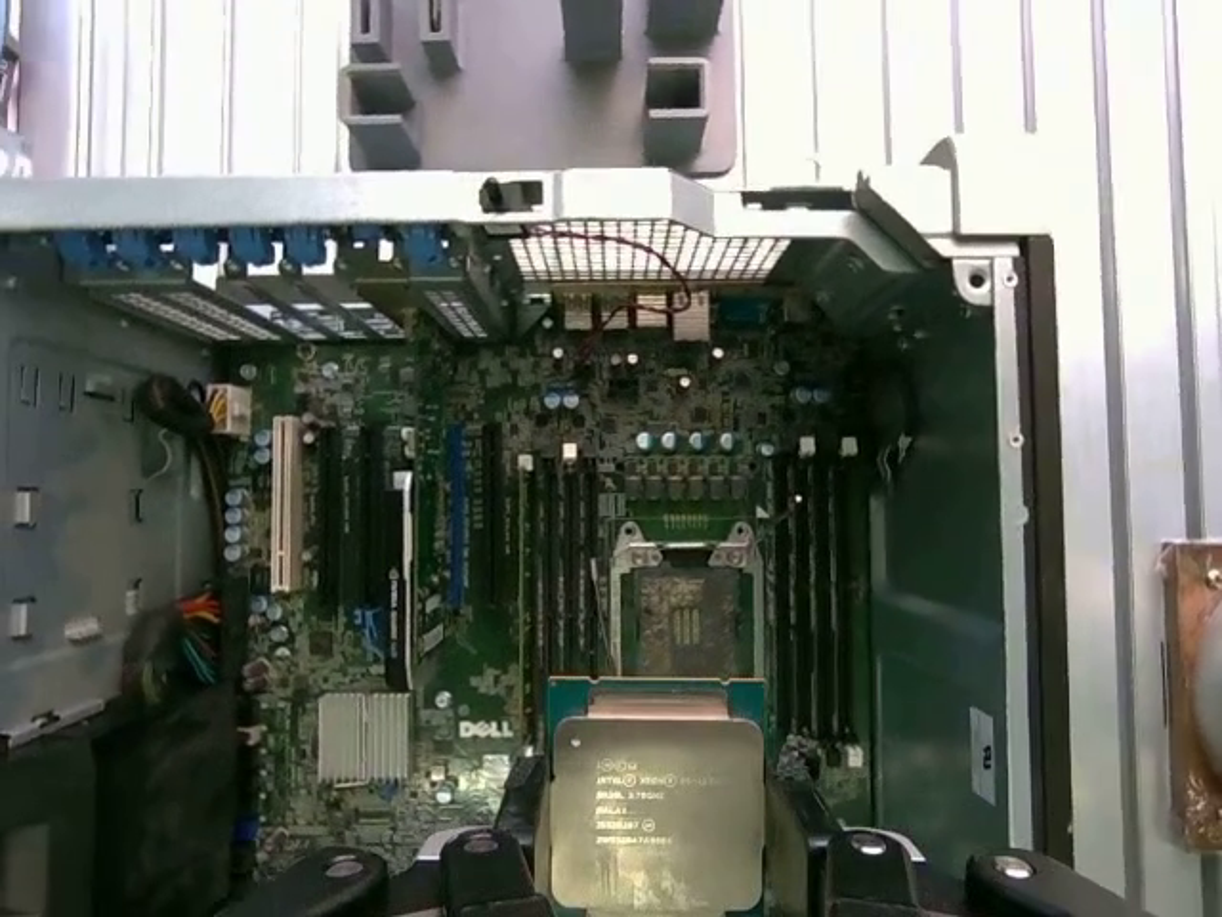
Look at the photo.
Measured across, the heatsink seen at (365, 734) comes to 4.4 centimetres.
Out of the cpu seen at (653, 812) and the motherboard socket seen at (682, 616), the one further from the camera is the motherboard socket.
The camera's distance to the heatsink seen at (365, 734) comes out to 36.4 centimetres.
